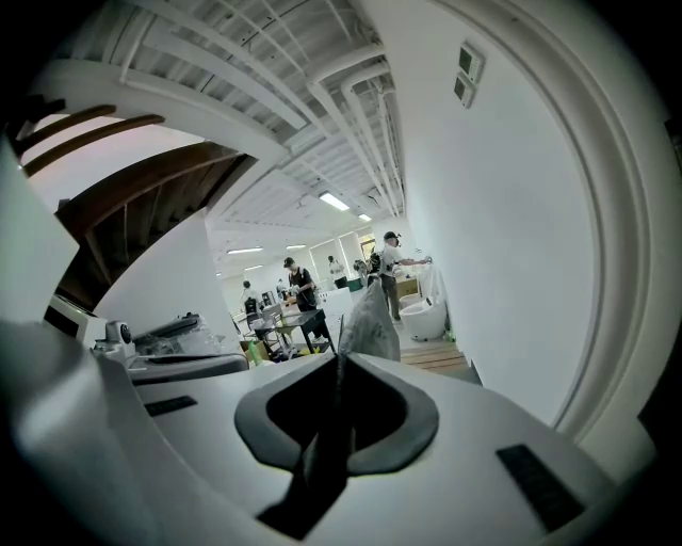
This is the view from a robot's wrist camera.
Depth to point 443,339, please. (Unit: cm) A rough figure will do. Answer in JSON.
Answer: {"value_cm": 182}
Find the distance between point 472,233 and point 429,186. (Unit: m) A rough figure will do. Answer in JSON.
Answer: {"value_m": 0.73}
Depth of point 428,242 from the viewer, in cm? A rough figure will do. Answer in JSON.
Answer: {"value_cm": 228}
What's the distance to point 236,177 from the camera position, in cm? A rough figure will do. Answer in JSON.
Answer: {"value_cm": 147}
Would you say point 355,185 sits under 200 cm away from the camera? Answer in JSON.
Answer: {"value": false}
